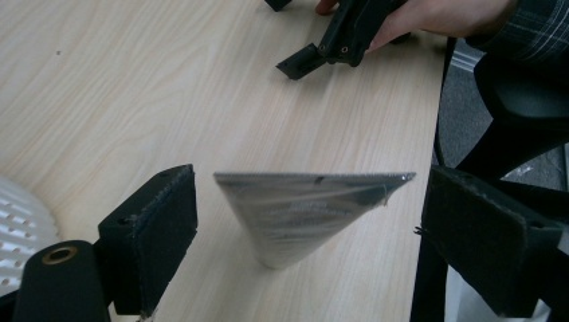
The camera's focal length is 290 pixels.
the point at (192,156) vs the small silvery foil sachet at (302,215) nearer	the small silvery foil sachet at (302,215)
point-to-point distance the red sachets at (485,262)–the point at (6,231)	red sachets not found
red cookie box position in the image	not found
the point at (197,112) distance to camera	257 mm
depth at the point at (114,99)	252 mm
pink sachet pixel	not in frame
